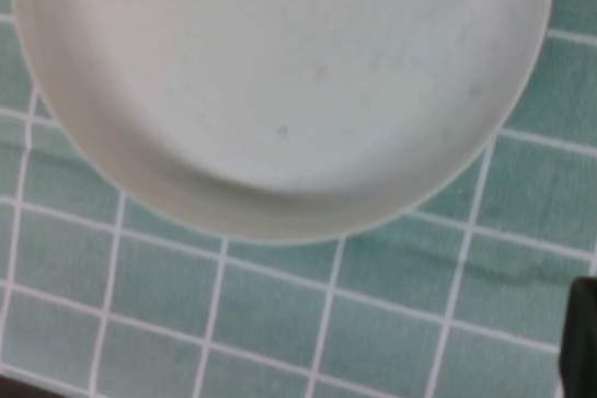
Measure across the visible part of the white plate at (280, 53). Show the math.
Real span ≈ 21.6 cm
Edge pixels: (26, 55), (536, 55)
Span in the image = 536 - 26 = 510 px
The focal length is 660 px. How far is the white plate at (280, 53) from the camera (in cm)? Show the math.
Depth = focal length × real span / span in the image = 660 × 21.6 / 510 = 28.0 cm
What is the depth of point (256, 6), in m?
0.299
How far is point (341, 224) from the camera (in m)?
0.285
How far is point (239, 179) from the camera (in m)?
0.311
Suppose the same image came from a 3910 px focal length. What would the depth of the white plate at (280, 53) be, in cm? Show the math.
Depth = focal length × real span / span in the image = 3910 × 21.6 / 510 = 165.6 cm
